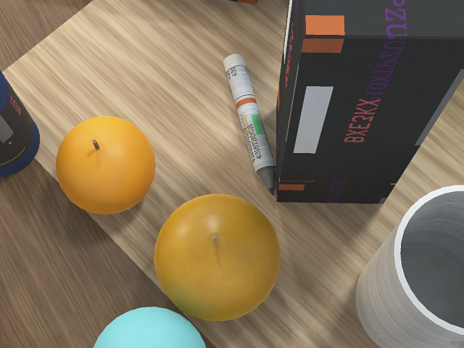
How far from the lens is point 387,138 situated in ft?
1.157

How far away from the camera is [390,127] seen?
340 millimetres

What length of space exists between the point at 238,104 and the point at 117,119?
3.41 inches

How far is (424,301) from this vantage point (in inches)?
16.83

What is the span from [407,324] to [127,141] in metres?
0.190

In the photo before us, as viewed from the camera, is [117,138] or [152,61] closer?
[117,138]

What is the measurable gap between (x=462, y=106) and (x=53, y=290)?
299 mm

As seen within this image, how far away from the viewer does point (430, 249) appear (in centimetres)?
43.5

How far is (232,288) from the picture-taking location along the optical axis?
1.230ft

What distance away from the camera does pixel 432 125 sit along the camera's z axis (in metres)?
0.337

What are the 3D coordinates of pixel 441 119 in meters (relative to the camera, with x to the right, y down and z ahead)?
(0.144, -0.037, 0.475)

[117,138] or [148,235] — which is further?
[148,235]

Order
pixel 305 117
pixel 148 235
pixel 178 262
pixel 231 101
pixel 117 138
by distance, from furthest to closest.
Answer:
pixel 231 101 > pixel 148 235 > pixel 117 138 > pixel 178 262 > pixel 305 117

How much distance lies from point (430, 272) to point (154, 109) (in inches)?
8.32

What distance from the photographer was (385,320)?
0.373 m

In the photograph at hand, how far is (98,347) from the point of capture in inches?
14.65

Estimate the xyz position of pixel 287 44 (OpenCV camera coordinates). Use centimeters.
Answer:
(2.9, -6.8, 36.5)
